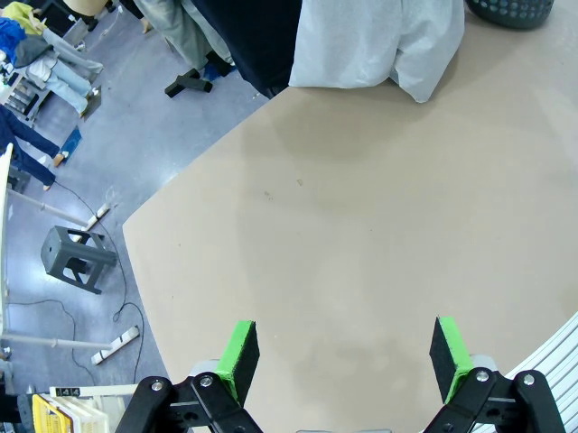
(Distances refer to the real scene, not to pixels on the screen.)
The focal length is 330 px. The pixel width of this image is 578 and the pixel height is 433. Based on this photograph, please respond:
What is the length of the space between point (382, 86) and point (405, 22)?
13.8 cm

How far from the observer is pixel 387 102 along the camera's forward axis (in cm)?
48.5

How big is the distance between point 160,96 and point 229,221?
210.5 centimetres

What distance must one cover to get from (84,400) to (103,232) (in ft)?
3.96

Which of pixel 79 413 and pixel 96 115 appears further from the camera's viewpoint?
pixel 96 115

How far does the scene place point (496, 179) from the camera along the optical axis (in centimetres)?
38.5

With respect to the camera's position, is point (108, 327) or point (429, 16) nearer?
point (429, 16)

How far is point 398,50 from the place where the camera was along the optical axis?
1.357 ft

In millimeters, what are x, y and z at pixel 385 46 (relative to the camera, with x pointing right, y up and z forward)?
(136, 245, 400)

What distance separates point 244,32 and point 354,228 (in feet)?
1.59

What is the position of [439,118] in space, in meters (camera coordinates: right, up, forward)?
(0.230, 0.155, 0.443)

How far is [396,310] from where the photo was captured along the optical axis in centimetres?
39.5

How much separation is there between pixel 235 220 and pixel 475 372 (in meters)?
0.48

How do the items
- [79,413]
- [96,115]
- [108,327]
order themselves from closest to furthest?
[79,413] < [108,327] < [96,115]

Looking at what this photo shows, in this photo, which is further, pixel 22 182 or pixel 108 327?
pixel 22 182

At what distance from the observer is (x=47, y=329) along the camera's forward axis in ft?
6.86

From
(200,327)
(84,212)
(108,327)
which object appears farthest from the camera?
(84,212)

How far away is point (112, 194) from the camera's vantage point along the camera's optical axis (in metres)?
2.10

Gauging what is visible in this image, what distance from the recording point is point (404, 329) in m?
0.38

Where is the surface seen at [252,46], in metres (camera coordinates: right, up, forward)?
(-0.079, 0.387, 0.652)

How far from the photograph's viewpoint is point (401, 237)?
16.53 inches

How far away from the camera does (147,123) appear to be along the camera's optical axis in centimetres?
216.8

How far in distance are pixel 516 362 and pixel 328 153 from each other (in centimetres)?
40.7
